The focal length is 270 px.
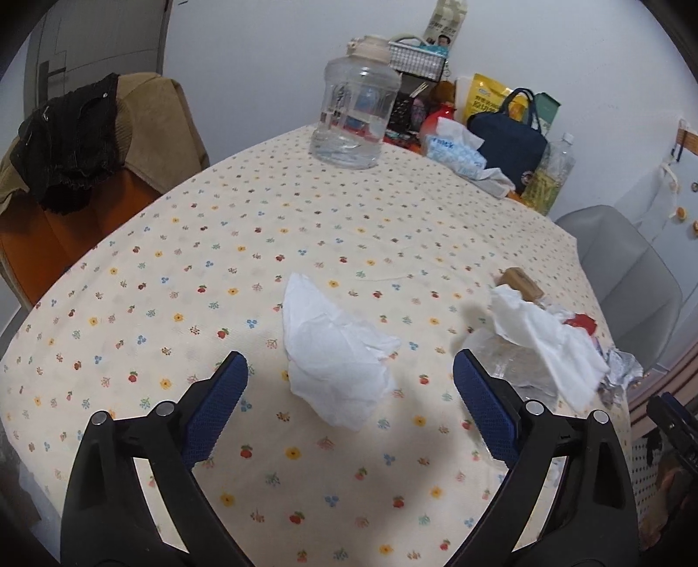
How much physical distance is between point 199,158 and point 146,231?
31.3 centimetres

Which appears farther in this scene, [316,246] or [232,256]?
[316,246]

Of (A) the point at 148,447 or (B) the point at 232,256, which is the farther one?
(B) the point at 232,256

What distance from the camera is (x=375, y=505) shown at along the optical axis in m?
0.11

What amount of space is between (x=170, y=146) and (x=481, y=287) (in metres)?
0.53

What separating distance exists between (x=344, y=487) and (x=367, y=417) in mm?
46

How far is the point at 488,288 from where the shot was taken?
26.3cm

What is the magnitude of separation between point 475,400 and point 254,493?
11.8cm

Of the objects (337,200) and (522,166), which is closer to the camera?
(337,200)

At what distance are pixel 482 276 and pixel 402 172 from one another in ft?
0.81

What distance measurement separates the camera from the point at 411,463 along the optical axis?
129 mm

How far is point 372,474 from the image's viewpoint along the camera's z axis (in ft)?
0.40

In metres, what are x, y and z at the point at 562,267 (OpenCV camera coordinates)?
(0.378, -0.022, 0.363)

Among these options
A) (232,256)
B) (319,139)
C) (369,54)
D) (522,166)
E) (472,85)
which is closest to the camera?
(232,256)

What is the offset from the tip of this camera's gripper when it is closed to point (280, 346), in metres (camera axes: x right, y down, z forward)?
(-0.045, 0.010, 0.038)

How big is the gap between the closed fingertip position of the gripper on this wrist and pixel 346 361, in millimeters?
26

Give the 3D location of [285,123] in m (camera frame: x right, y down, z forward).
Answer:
(-0.269, -0.668, 0.988)

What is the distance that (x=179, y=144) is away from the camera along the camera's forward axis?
14.41 inches

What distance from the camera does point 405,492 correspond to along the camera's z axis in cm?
11.5

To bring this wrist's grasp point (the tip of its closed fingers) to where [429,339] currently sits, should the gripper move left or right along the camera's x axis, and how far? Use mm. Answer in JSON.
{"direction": "right", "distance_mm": 63}

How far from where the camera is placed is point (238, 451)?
11.5 cm

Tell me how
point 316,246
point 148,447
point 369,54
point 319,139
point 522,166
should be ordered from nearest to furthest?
point 148,447 → point 316,246 → point 369,54 → point 319,139 → point 522,166

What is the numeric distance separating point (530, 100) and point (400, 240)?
714 millimetres

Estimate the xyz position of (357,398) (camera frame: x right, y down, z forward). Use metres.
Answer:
(0.005, 0.069, 0.144)

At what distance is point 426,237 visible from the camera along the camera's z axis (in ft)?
1.00

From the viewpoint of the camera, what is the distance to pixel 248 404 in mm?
137

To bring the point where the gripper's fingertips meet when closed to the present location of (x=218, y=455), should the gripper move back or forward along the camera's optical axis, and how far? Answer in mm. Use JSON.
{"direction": "back", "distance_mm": 20}
